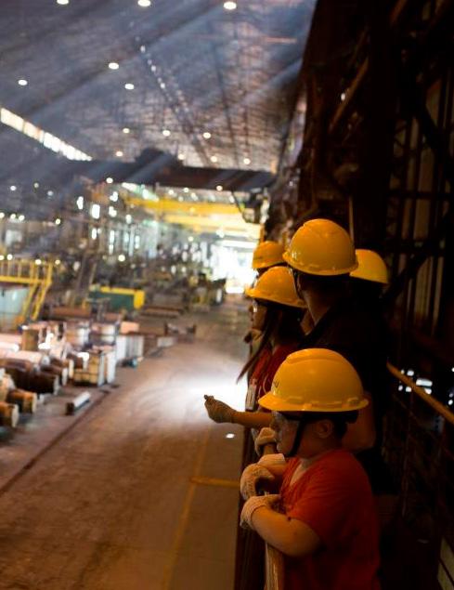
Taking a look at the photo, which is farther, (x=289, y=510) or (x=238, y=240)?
(x=238, y=240)

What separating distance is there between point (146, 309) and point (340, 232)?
66.0ft

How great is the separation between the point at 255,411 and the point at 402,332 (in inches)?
135

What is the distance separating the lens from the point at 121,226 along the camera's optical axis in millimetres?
32344

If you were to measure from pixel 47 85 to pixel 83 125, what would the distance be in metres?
7.42

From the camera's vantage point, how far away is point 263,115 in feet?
79.8

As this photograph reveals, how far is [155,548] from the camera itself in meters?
5.50

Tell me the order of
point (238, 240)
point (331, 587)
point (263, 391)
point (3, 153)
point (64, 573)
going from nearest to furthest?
1. point (331, 587)
2. point (263, 391)
3. point (64, 573)
4. point (3, 153)
5. point (238, 240)

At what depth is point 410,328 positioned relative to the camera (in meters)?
7.20

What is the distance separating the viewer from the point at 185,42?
1698cm

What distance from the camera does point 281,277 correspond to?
12.8 ft

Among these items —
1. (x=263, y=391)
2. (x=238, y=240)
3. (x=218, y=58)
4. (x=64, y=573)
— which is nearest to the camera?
(x=263, y=391)

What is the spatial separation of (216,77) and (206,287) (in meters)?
12.7

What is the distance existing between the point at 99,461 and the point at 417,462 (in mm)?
3641

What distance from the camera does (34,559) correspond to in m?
5.12

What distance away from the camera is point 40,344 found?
1066cm

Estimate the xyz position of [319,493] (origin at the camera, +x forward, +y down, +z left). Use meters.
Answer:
(1.96, 0.61, -0.28)

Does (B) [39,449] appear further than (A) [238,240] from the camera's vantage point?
No

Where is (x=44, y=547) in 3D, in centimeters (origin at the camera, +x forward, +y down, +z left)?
(534, 210, 152)

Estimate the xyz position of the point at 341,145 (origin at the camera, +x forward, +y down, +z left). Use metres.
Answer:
(10.03, -2.34, -1.79)

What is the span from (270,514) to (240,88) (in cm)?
2063

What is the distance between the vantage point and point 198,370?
13852 millimetres

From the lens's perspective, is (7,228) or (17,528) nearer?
(17,528)
